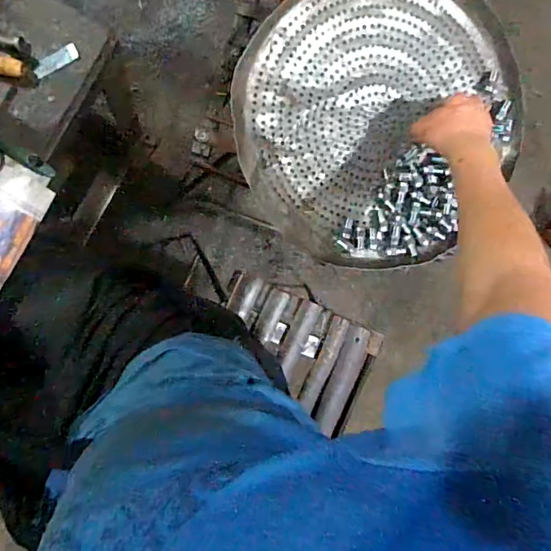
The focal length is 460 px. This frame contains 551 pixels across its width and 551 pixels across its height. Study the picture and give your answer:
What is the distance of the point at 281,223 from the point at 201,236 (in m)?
0.12

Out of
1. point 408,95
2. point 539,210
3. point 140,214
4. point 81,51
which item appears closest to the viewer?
point 81,51

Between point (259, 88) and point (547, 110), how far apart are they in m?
1.42

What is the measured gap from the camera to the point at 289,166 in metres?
0.62

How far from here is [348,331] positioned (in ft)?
2.32

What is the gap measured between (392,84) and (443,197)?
0.17 metres

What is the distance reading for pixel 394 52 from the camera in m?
0.64

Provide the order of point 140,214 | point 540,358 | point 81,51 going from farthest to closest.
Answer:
point 140,214 → point 81,51 → point 540,358

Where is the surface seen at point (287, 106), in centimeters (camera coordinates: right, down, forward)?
(1.4, -22.4, 61.0)

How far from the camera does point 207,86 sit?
1.945ft

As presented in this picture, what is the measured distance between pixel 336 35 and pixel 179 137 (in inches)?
9.65

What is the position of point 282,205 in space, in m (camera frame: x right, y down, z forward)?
(0.007, -0.093, 0.609)

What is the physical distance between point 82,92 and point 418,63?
0.44m

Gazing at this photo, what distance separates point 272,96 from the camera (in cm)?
60.1

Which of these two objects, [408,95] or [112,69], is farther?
[408,95]

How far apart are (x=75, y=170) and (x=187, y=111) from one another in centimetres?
16.1

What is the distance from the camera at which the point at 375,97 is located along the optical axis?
0.64 metres

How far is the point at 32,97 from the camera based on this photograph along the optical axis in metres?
0.49

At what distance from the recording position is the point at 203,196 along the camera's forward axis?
0.64m

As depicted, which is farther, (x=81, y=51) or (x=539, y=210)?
(x=539, y=210)

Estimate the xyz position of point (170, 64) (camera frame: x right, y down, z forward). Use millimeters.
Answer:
(-131, -260, 561)

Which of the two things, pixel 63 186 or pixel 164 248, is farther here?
pixel 164 248

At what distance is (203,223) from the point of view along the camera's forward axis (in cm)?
64.0
